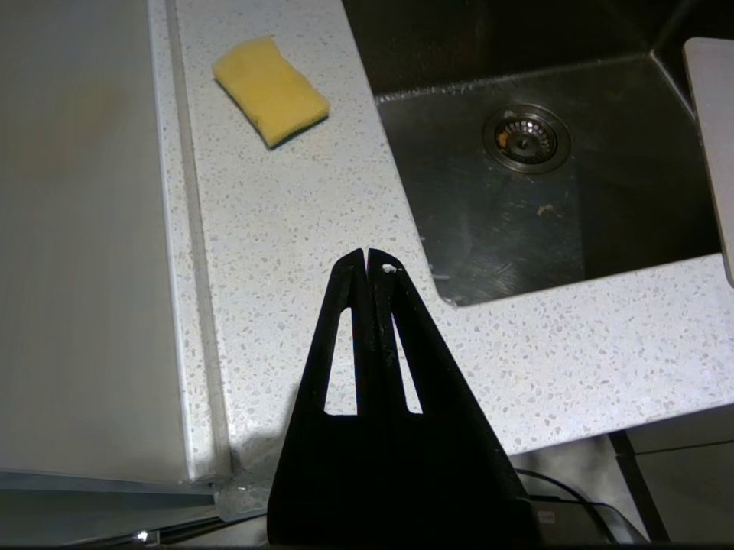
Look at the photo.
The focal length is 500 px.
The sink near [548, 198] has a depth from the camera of 0.667 m.
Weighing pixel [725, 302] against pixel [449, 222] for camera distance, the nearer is pixel [725, 302].
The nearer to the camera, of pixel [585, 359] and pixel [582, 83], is pixel [585, 359].
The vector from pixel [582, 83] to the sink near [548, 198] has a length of 0.216 m.
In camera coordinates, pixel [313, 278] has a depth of 0.355 m.
